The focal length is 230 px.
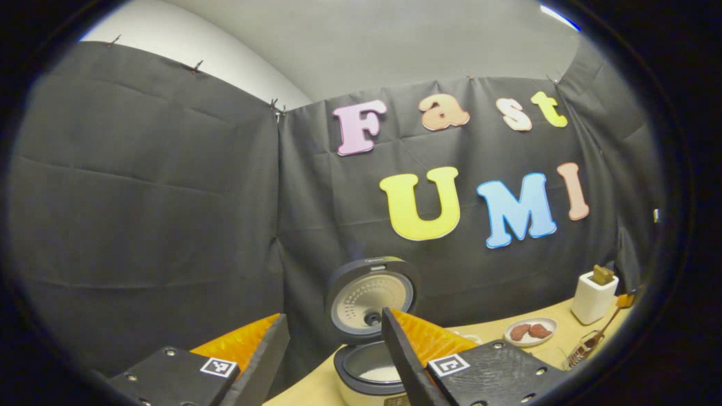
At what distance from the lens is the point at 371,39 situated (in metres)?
1.889

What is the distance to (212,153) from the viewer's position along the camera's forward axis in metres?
0.765

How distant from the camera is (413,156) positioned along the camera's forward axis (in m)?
0.980

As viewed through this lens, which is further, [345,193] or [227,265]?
[345,193]

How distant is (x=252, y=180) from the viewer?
3.148 feet

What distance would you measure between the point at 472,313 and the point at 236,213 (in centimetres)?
113.0

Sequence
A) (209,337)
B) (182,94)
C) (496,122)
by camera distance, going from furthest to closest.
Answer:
(496,122) → (182,94) → (209,337)

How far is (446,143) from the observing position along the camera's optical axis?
95.3 cm

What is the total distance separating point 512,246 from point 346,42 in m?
2.729

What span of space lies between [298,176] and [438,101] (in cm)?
88.1

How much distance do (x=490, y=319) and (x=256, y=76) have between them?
2.987 metres

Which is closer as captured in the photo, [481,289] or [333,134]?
[481,289]

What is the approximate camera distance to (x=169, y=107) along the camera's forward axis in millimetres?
562

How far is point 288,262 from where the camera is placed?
0.977m

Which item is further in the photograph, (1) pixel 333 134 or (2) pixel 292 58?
(2) pixel 292 58

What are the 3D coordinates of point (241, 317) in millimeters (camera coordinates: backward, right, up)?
(-670, -460, -524)

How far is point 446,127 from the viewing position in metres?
0.973

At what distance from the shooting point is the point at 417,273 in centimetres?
47.1

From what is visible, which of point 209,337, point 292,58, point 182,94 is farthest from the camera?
point 292,58

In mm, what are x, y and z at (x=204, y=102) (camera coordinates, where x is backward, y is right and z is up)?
(-742, -720, 551)

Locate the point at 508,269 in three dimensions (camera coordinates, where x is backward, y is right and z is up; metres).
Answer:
(-0.751, 0.642, -0.314)

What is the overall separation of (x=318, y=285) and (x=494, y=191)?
91.9cm

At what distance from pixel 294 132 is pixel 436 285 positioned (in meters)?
1.173
